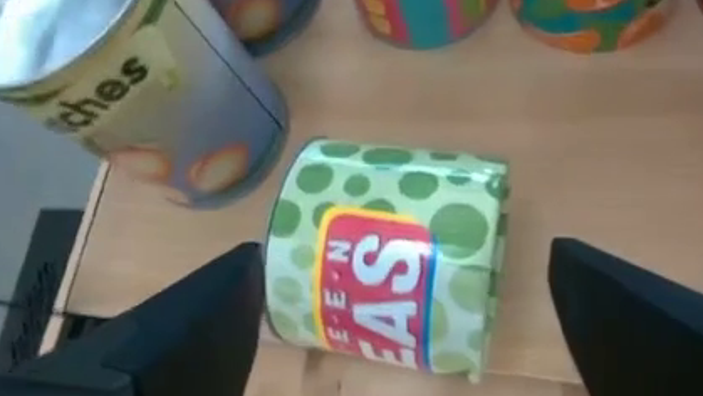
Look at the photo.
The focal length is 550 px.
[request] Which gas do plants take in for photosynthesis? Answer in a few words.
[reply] Carbon dioxide
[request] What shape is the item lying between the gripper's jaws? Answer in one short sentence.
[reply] It is a cylinder.
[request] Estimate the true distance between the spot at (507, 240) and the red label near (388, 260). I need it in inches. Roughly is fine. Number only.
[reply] 3
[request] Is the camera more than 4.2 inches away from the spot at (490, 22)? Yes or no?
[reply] yes
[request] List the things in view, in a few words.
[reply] Several cans, wooden surface, black gripper jaws
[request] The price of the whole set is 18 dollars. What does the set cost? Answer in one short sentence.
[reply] The set costs 18 dollars.
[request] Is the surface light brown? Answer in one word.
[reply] Yes
